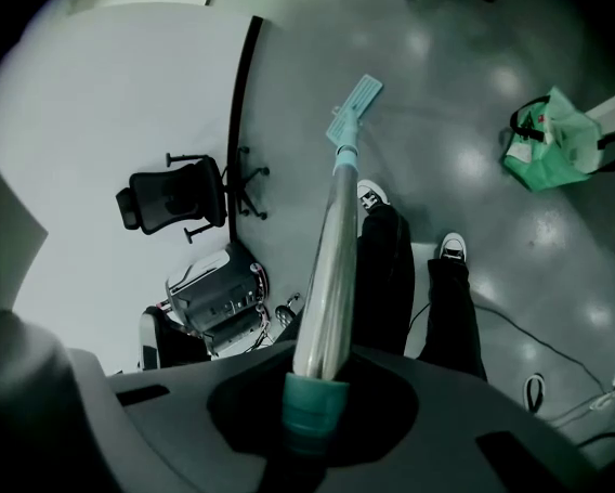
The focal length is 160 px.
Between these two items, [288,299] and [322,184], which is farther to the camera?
[288,299]

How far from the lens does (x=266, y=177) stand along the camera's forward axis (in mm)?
1268

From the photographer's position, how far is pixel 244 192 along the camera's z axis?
54.93 inches

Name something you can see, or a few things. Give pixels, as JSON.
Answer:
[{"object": "handle", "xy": [336, 251]}, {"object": "cable", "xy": [541, 342]}]

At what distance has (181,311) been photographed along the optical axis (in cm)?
135.3

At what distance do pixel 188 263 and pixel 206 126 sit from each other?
4.979 ft

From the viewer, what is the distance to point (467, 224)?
453 mm

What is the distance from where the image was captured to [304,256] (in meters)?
1.235

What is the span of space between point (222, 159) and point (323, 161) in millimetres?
1159

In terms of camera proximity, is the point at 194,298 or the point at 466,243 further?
the point at 194,298

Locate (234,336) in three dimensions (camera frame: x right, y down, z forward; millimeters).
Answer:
(-1108, 1314, 2135)

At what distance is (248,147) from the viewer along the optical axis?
133.1 centimetres

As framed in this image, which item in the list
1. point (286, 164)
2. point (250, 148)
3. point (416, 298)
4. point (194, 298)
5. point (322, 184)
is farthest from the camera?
point (194, 298)

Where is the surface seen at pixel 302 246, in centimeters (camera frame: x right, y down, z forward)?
(-3.7, 0.0, 122.2)

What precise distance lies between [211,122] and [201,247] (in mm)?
1363

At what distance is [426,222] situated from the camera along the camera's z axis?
572mm

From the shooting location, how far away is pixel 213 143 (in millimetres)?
1291

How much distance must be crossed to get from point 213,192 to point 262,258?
924 mm
